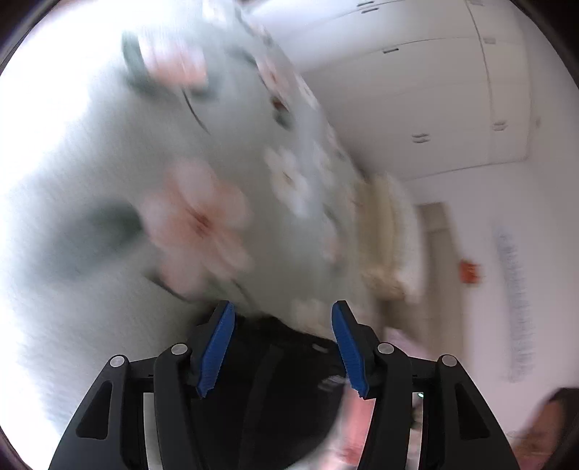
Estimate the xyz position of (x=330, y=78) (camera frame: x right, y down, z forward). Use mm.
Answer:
(330, -1286, 1366)

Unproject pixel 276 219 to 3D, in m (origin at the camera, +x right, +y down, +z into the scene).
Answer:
(-0.023, -0.054, 0.484)

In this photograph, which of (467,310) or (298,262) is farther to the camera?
(467,310)

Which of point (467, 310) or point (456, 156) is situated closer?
point (467, 310)

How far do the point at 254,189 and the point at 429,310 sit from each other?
1389 mm

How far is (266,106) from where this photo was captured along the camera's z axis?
0.516 metres

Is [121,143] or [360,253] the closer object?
[121,143]

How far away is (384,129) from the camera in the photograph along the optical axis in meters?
1.680

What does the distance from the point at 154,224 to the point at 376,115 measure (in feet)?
6.415

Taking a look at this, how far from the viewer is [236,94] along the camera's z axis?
0.407 meters

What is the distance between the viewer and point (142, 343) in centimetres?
20.3

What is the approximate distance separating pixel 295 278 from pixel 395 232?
797mm

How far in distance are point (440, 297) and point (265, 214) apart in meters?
1.389

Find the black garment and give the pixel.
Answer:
(274, 383)

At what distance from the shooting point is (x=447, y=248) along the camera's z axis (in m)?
1.368

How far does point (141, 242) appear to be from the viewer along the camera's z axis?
22.5cm

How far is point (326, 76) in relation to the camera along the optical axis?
1.357 m

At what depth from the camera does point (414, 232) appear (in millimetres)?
1171
